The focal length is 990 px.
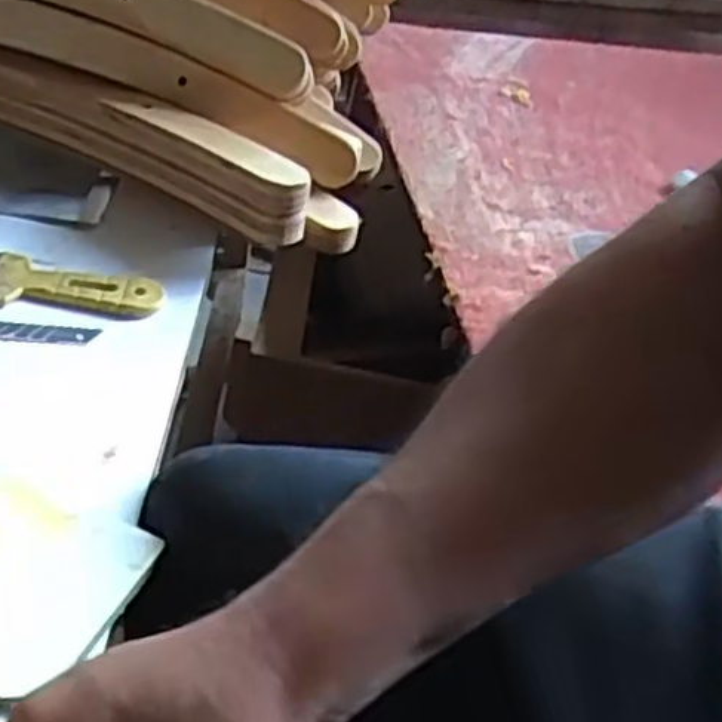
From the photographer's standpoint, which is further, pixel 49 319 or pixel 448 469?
pixel 49 319

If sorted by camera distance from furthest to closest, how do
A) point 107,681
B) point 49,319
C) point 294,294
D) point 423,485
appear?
point 294,294 > point 49,319 > point 423,485 > point 107,681

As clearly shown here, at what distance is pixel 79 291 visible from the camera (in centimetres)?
63.6

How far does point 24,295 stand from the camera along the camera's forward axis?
2.052 feet

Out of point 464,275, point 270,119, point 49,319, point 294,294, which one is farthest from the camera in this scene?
point 294,294

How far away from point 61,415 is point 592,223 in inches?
25.99

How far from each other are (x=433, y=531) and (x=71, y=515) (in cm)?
23.5

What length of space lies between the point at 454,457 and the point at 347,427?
0.729 metres

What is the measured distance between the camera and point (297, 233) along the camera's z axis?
0.693 m

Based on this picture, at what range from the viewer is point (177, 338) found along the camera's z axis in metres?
0.626

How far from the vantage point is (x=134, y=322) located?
0.628m

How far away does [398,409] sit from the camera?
3.503 feet

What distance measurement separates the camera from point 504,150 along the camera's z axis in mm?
1158

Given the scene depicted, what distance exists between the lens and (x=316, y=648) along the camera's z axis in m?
0.303

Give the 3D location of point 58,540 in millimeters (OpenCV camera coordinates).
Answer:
(-144, 86, 472)

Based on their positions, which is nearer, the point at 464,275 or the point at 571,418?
the point at 571,418

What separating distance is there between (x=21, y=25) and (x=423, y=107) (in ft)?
1.971

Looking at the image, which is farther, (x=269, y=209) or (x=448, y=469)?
(x=269, y=209)

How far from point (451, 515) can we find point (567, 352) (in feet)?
0.234

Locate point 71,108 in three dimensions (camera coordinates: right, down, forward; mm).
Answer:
(-223, -194, 731)

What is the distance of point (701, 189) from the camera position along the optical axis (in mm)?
364

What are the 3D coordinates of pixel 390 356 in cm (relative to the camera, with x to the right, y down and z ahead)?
(3.4, -0.7, 124.5)

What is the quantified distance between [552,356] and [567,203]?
2.496 ft
